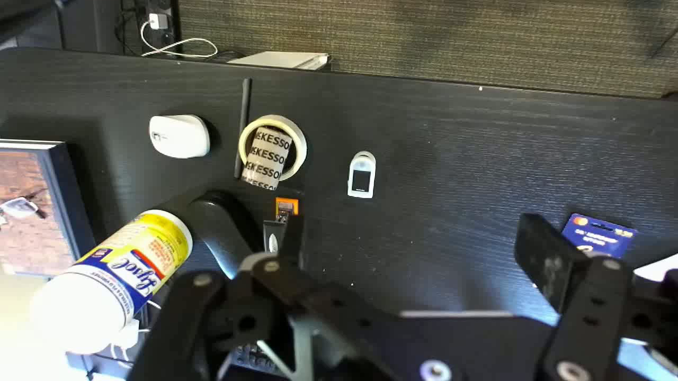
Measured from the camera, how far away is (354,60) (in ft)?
4.540

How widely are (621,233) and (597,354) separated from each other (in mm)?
594

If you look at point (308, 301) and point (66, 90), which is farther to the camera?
point (66, 90)

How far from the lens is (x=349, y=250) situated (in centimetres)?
63.1

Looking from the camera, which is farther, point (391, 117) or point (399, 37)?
point (399, 37)

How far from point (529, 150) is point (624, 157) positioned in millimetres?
120

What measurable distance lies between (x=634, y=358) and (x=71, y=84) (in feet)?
3.245

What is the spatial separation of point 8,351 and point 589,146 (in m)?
1.201

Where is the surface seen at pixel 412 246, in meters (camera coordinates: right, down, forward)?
(0.112, 0.086, 0.611)

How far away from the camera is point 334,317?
0.286ft

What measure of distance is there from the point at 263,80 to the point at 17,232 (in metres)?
0.512

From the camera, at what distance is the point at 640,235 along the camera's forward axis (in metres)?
0.552

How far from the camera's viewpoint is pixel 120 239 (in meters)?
0.578

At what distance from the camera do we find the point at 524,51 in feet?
4.230

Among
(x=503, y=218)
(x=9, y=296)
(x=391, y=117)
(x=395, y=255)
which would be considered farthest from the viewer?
(x=9, y=296)

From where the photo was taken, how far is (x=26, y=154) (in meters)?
0.595

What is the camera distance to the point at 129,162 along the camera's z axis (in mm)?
629

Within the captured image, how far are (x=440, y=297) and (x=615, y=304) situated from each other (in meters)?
0.578

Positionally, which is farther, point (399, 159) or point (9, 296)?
point (9, 296)

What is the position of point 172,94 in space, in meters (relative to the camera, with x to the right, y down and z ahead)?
(-0.249, -0.144, 0.572)

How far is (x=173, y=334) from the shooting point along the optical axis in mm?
88

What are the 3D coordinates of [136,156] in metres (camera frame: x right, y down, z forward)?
(-0.329, -0.058, 0.622)

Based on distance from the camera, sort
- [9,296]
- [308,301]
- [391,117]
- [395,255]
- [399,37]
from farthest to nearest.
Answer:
[399,37]
[9,296]
[395,255]
[391,117]
[308,301]
